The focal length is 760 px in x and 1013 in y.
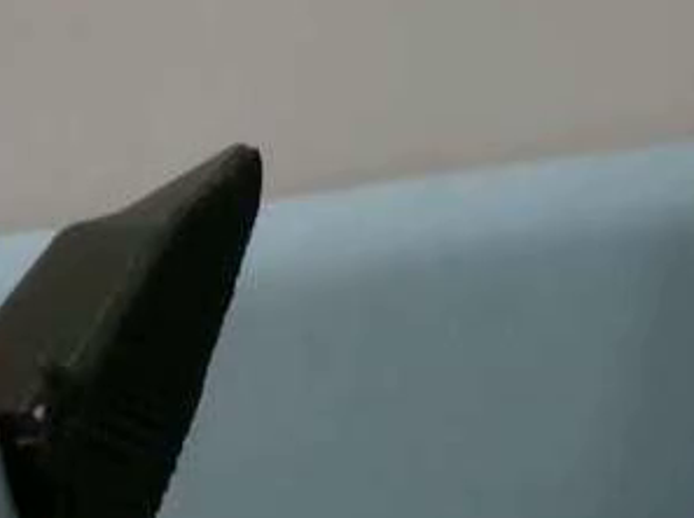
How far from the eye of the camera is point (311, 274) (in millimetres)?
660

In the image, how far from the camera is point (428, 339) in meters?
0.670

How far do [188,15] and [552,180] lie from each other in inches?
14.04

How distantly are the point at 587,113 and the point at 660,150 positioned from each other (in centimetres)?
8.7

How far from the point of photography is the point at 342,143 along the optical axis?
767mm

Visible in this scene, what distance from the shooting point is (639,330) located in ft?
2.231

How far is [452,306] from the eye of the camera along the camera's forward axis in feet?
2.188

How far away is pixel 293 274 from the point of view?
2.167 ft

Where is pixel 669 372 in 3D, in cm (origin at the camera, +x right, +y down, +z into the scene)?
(30.5, 8.2, 68.9)

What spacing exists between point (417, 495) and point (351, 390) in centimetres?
9.6

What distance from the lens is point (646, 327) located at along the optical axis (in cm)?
68.0

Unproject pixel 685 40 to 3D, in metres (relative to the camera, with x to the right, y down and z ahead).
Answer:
(0.359, -0.174, 0.754)

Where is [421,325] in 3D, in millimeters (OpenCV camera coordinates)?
(67, 43, 668)

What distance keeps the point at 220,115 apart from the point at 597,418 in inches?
16.36

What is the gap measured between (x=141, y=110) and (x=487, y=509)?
16.66 inches

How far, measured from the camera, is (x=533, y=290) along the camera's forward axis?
0.669 m

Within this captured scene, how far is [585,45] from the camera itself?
75.2 cm

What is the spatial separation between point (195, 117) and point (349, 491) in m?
0.298
